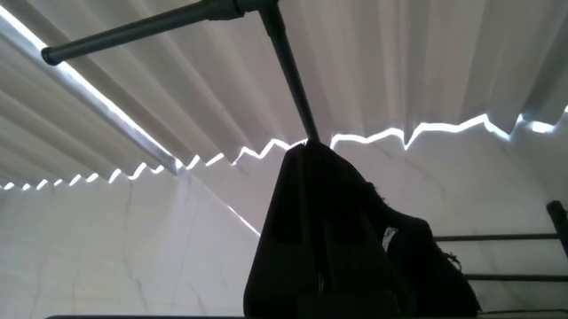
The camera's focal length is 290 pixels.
Estimate the camera's range to the spot at <53, 149>.
It's roughly 1.70 metres from the lens.

Estimate the distance from the camera to the spot at <495, 151>.
The spot at <495, 151> sits about 1.22 metres away.

How far from the camera would you say the spot at <519, 63> is?
The depth is 0.97 metres.

